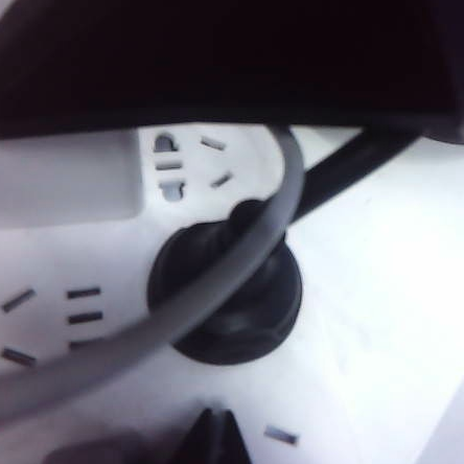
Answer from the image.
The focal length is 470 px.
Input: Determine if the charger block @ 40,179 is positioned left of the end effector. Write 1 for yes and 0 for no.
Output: 1
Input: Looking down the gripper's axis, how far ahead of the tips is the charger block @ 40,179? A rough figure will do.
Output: 0.03 m
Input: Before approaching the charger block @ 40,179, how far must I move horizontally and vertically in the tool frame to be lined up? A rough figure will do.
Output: left by 0.04 m, up by 0.04 m
